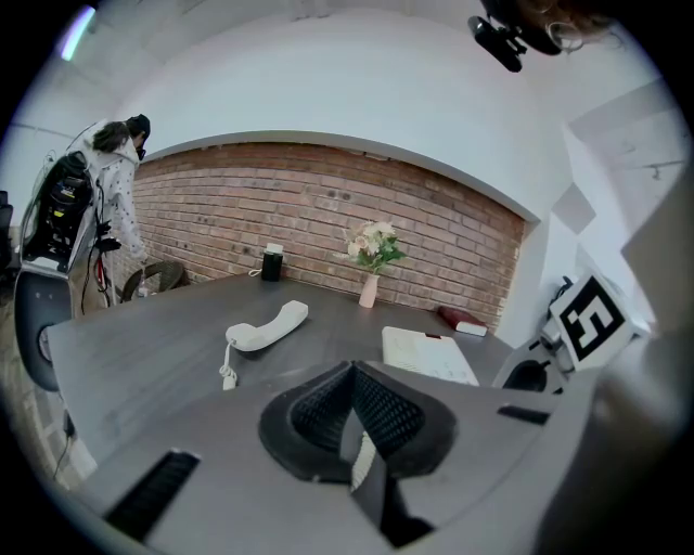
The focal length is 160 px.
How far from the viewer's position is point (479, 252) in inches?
28.88

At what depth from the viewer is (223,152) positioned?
696 mm

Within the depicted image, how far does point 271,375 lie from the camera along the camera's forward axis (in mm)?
205

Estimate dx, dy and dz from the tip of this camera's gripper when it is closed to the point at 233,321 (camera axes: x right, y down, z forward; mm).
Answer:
(-256, 40, 195)

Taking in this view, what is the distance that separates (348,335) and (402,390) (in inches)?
13.04

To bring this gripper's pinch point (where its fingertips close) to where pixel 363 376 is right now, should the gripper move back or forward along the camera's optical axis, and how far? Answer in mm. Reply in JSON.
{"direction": "back", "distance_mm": 21}

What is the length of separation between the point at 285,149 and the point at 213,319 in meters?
0.865

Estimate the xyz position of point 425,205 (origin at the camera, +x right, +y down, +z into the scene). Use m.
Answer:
(0.372, -0.353, 0.713)

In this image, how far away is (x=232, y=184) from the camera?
0.728m

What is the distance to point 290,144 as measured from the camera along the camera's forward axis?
2.252ft

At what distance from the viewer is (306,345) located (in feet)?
1.000

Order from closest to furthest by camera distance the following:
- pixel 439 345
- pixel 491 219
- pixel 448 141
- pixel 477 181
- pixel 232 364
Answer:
1. pixel 232 364
2. pixel 439 345
3. pixel 448 141
4. pixel 477 181
5. pixel 491 219

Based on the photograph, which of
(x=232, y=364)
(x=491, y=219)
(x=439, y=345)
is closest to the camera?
(x=232, y=364)

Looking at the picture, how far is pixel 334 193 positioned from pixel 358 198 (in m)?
0.116

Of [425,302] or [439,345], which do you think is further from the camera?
[425,302]

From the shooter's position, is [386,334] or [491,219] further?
[491,219]

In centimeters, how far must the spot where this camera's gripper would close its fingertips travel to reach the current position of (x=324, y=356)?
20.5

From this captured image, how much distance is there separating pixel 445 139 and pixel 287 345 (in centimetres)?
95.0

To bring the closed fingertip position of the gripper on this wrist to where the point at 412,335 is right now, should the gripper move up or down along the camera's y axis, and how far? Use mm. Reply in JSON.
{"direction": "down", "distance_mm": 58}

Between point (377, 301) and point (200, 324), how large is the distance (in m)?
0.663

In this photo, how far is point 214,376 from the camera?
0.163 meters

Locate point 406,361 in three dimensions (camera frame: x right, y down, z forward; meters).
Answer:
(0.089, 0.130, 0.232)

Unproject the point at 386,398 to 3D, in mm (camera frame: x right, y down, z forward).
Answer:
(19, 60, 69)

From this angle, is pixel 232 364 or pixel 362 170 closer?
pixel 232 364

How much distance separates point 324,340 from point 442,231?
2.444 feet

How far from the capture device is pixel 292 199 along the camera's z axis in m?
0.734

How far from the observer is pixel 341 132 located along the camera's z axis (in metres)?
0.548
